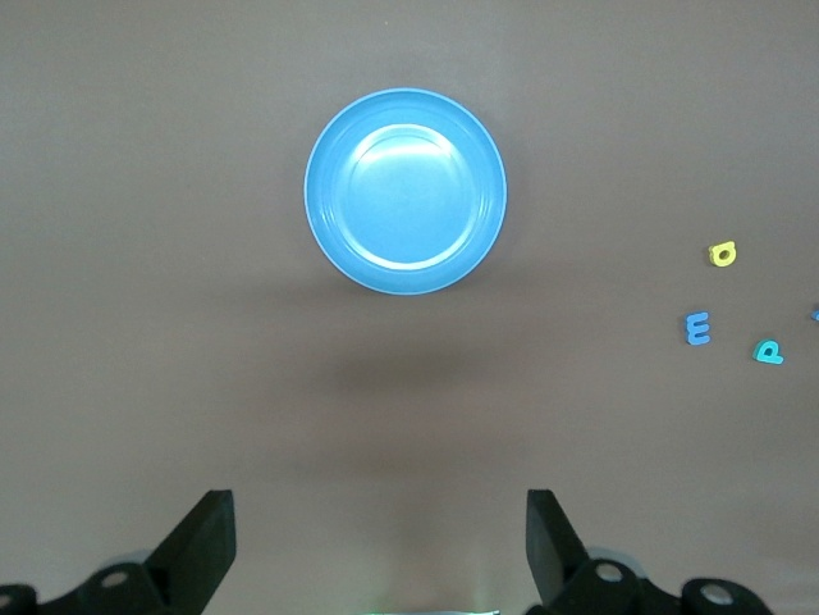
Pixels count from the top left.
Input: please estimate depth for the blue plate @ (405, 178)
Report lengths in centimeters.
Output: I'd say 49.7 centimeters.
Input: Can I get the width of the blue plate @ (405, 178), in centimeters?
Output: That'd be about 19.7 centimeters.
